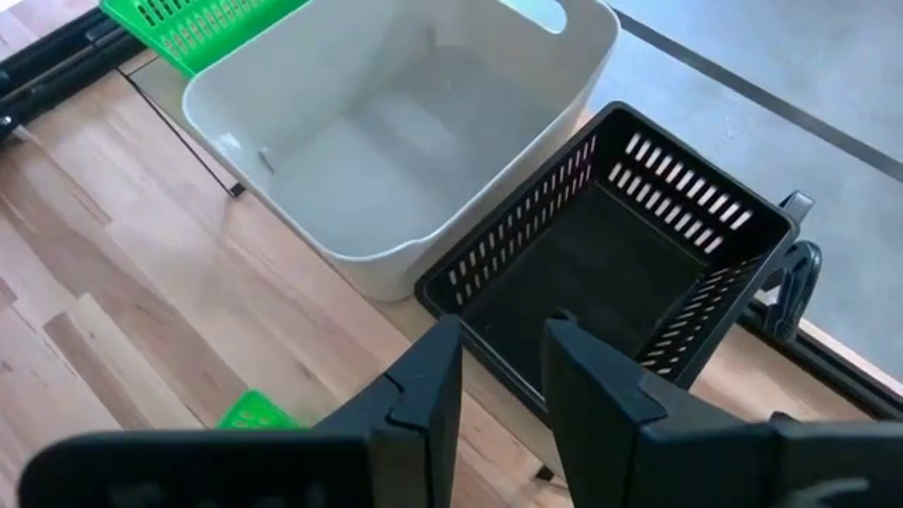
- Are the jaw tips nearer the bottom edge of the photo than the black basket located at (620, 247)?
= yes
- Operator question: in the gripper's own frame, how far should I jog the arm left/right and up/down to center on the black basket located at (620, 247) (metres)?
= right by 0.082 and down by 0.032
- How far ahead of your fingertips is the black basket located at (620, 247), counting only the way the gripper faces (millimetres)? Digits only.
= 153
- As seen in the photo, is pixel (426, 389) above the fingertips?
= no
